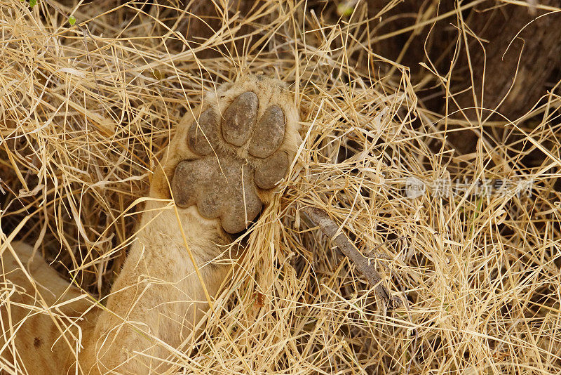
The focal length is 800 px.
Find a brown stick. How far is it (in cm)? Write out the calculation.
Position in the image: (352, 254)
Opposite edges: (311, 207), (397, 305)
Size in pixels = √((397 - 311)² + (305 - 207)²) = 130 px
True size ≈ 10.5 cm
Distance from the camera = focal length · true size / size in pixels = 800 · 10.5 / 130 = 64.6 cm
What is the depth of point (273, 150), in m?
0.593
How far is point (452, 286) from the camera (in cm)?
67.6
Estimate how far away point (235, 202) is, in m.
0.605
